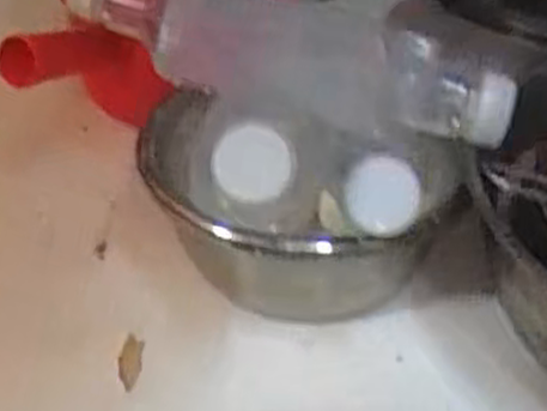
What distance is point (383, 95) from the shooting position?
56.0 cm

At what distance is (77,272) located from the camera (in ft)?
2.13

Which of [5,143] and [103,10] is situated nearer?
[103,10]

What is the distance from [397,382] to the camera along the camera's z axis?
0.59m

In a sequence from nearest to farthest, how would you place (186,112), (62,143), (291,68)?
(291,68)
(186,112)
(62,143)

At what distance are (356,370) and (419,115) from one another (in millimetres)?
160

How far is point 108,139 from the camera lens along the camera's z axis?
0.74m

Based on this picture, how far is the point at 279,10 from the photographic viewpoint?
541 mm

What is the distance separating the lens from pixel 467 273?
62.1 centimetres

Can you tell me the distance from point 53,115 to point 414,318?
33.9cm

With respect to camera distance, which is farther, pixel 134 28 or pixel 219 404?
pixel 134 28

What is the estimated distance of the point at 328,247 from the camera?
0.53 meters

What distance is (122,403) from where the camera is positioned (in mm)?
584

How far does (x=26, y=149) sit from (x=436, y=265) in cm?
35.6

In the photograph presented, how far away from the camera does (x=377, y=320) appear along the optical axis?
0.62m

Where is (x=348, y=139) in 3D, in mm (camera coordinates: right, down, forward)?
(47, -41, 604)

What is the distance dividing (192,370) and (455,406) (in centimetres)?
16.1

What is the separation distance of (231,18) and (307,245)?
0.15m

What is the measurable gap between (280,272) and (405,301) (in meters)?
0.13

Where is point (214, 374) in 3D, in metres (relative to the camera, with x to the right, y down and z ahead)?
(-0.036, 0.104, 0.591)

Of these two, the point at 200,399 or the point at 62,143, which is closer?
the point at 200,399

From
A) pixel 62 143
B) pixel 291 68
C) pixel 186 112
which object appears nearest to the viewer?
pixel 291 68

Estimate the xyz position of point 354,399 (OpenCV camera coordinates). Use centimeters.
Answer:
(4.9, 11.7, 58.2)
